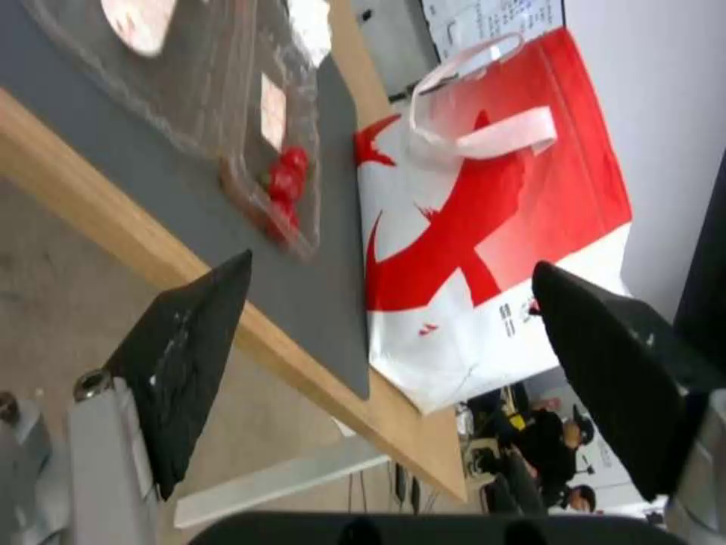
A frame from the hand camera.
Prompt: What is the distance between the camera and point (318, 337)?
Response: The depth is 336 mm.

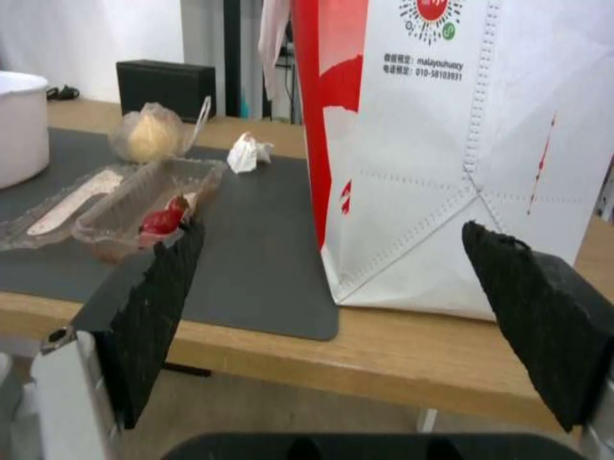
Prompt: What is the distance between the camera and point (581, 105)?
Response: The depth is 227 mm.

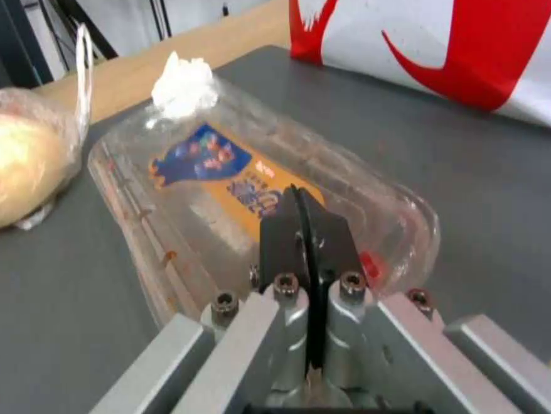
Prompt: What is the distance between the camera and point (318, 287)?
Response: The depth is 101 mm.

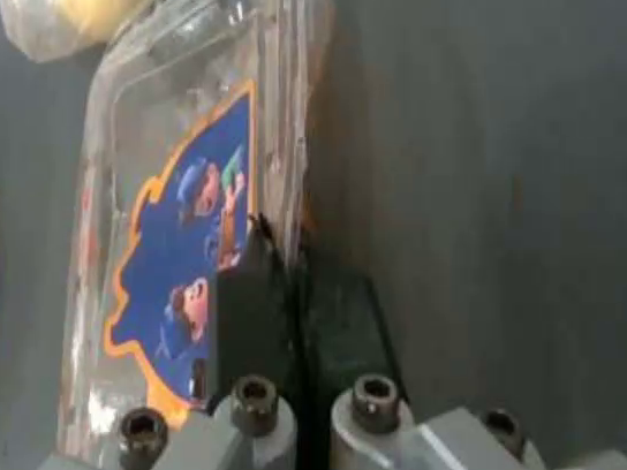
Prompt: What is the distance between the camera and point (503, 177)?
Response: The depth is 141 mm.

